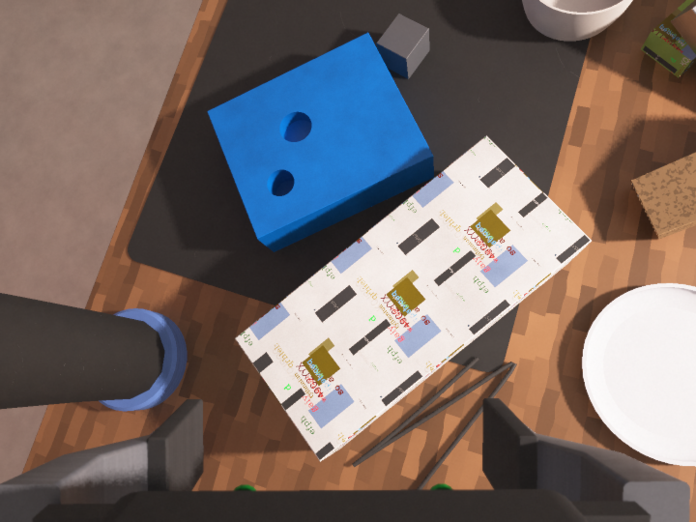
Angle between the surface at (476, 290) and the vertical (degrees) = 90°
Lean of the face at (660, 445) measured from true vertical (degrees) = 70°
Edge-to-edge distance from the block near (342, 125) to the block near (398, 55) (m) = 0.004 m
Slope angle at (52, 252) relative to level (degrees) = 0°
